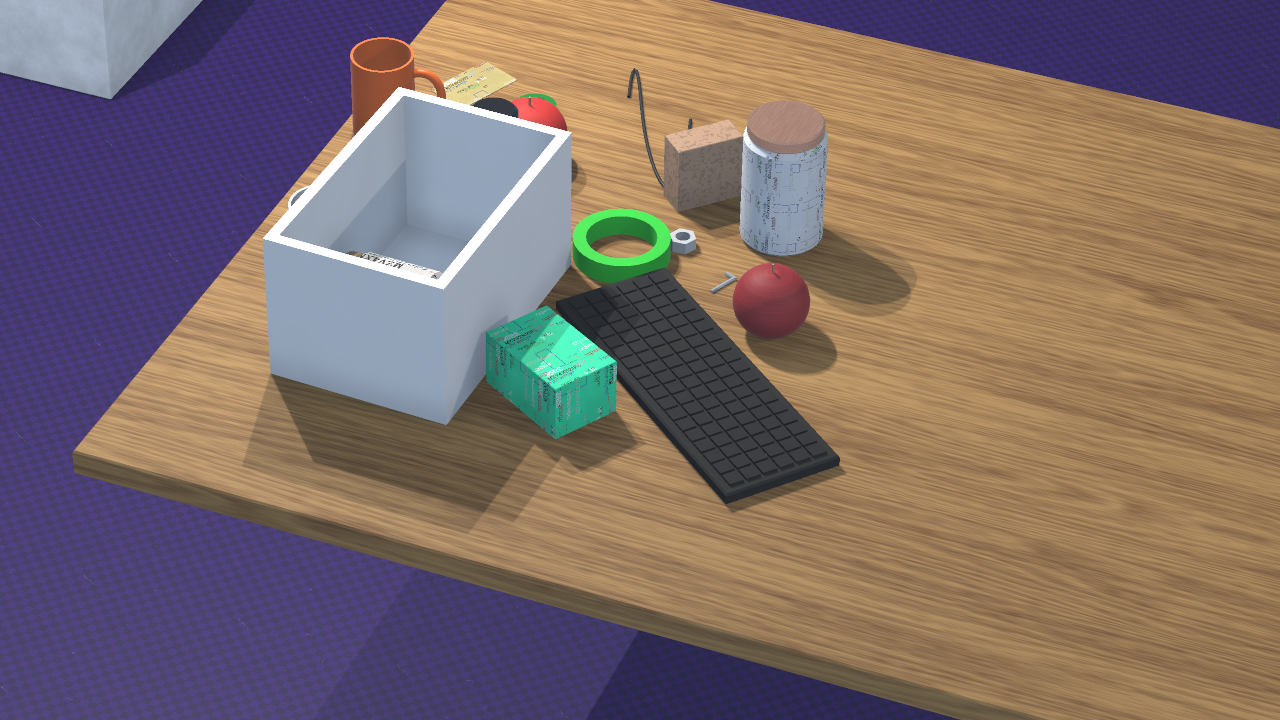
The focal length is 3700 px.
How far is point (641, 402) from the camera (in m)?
3.741
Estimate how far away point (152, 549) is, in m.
4.669
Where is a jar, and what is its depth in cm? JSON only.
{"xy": [783, 178], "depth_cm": 388.6}
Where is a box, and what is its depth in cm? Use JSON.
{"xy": [551, 371], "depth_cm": 368.8}
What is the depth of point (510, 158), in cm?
387.2
